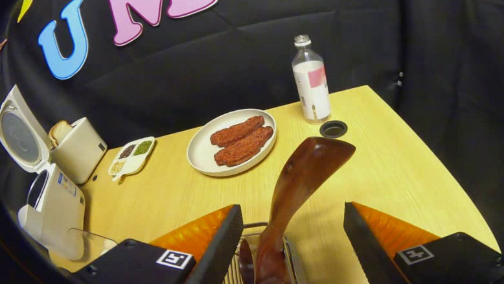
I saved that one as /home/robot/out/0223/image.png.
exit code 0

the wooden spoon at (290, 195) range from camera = 0.114 m
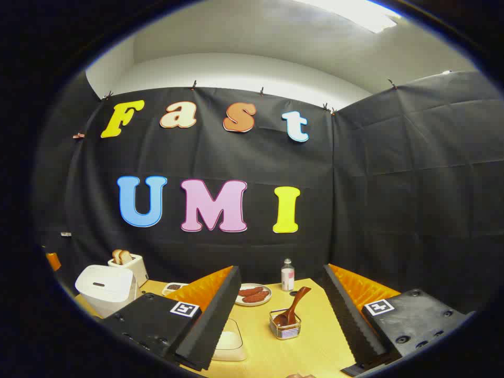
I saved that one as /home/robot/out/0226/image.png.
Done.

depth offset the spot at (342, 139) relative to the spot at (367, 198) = 0.251 m
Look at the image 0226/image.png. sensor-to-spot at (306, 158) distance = 1.135 m
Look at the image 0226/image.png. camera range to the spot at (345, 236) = 0.930 m
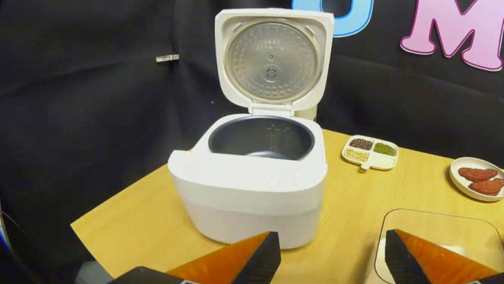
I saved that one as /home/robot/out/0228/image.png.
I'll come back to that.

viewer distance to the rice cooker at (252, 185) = 0.291 m
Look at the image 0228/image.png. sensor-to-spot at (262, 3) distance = 0.738 m
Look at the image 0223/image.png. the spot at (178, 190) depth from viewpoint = 0.392 m
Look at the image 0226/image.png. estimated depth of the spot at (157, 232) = 0.794 m
